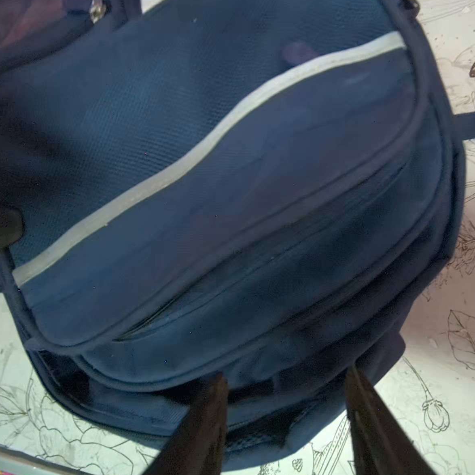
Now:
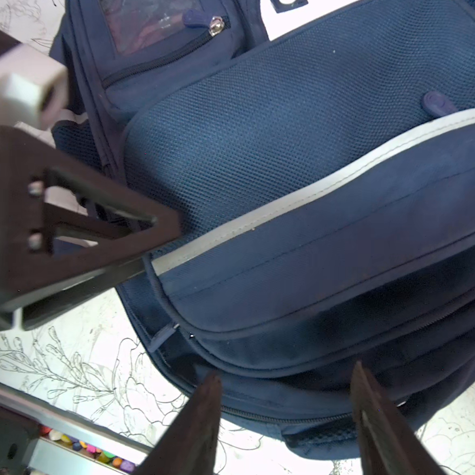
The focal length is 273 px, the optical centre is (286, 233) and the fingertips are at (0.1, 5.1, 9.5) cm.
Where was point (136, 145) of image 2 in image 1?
out of view
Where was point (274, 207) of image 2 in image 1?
[128, 197]
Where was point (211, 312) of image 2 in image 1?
[70, 322]
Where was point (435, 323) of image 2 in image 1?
[326, 316]
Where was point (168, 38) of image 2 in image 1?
[47, 27]
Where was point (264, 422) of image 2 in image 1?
[153, 440]
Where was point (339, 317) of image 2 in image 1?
[216, 319]
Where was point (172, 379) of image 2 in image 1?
[59, 399]
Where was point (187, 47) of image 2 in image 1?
[68, 36]
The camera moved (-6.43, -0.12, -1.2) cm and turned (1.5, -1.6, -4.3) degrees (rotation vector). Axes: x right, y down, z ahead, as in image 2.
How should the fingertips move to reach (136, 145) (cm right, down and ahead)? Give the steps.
Same point in image 1: out of view, so can't triangulate
Depth by eye ≈ 17.9 cm
Right of the camera ≈ -9.8 cm
Down from the camera ≈ -5.4 cm
Offset = (right, down, depth) - fingertips = (-9.8, -5.4, 17.9) - (0.1, 5.1, 9.5) = (-9.9, -10.5, 8.4) cm
Is that point where the fingertips would close? no
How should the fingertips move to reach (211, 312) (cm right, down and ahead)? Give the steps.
Same point in image 1: (70, 322)
Lens distortion: small
Without the rotation = (70, 322) rotated by (-1.5, 1.6, 4.3) degrees = (74, 312)
Disparity in x = 74 - 211 = -137 px
Pixels from centre = 74 - 286 = -212 px
Depth = (focal length × move right - pixels from centre × move ahead) / disparity = (273 × (-6.43) - (-212) × (-1.2)) / (-137) = (-1755.39 - 254.4) / (-137) = -2009.79 / (-137) = 14.7 cm
Right of the camera ≈ -4.0 cm
Down from the camera ≈ 4.0 cm
Offset = (right, down, depth) - fingertips = (-4.0, 4.0, 14.7) - (0.1, 5.1, 9.5) = (-4.1, -1.1, 5.2) cm
Is that point where the fingertips would close? no
